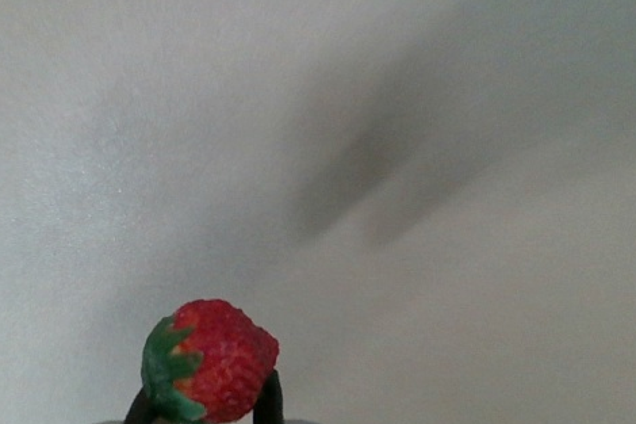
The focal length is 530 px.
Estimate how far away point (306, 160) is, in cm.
21.7
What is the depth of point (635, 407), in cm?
24.2
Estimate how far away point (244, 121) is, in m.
0.213
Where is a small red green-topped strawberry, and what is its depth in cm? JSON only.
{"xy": [209, 359], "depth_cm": 12.5}
